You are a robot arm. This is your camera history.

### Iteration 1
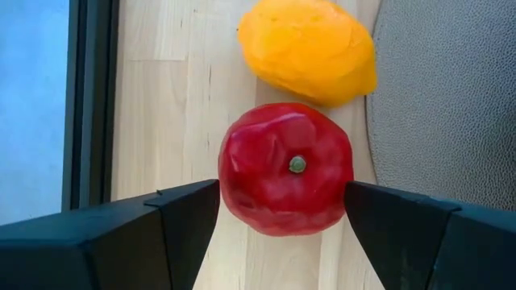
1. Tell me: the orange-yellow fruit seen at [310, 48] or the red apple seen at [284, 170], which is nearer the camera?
Between the orange-yellow fruit seen at [310, 48] and the red apple seen at [284, 170], the one more in the foreground is the red apple.
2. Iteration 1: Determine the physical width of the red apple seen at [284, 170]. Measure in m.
In reality, the red apple seen at [284, 170] is 0.06 meters wide.

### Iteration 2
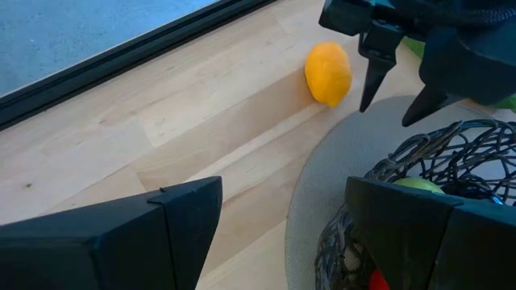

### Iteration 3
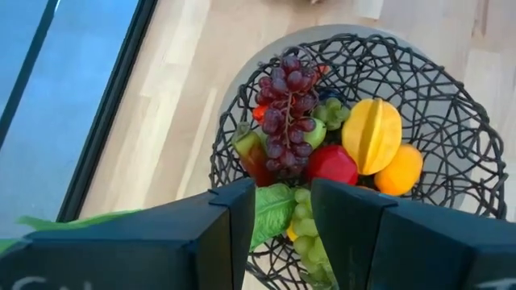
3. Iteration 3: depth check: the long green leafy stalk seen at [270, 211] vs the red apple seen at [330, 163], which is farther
Of the long green leafy stalk seen at [270, 211] and the red apple seen at [330, 163], the one sitting further away is the red apple.
